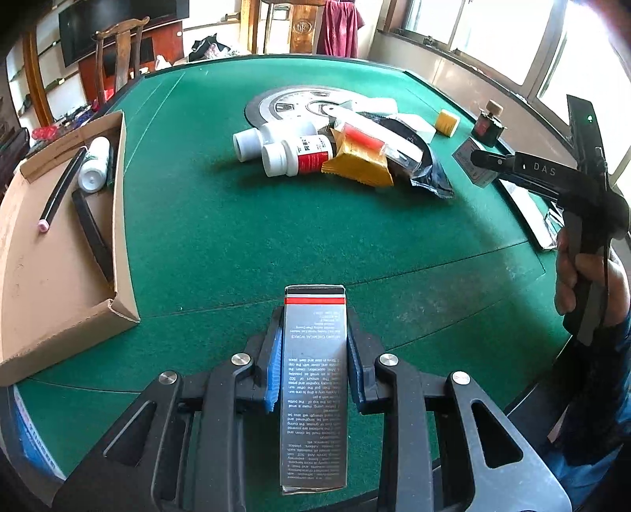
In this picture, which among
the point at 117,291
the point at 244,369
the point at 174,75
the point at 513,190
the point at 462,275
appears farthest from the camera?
the point at 174,75

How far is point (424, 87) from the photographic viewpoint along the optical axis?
19.96 inches

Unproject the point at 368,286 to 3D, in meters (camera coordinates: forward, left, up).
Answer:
(0.164, -0.038, -0.019)

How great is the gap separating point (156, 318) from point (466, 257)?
25.2 cm

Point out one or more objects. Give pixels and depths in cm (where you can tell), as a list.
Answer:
- wheel-print mat [300,104]: 30.5 cm
- white bottle [94,164]
- green felt table [245,236]: 17.4 cm
- yellow packet [361,164]: 19.7 cm
- black pouch [428,169]: 19.7 cm

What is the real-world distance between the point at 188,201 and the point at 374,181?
16.5 centimetres

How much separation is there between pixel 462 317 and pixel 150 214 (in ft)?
0.887

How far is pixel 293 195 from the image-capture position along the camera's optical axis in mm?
201

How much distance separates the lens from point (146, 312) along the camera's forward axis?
13.4cm

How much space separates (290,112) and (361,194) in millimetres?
174

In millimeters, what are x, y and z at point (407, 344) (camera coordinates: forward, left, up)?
(144, -62, -57)

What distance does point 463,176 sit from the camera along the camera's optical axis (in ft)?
0.863

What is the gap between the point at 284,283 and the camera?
158mm

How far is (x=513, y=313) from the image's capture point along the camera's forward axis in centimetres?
16.3

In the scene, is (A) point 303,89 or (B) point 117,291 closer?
(B) point 117,291

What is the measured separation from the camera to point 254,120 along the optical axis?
0.268 metres

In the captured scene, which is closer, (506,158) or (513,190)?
(506,158)

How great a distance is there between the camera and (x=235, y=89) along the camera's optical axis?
1.085 ft
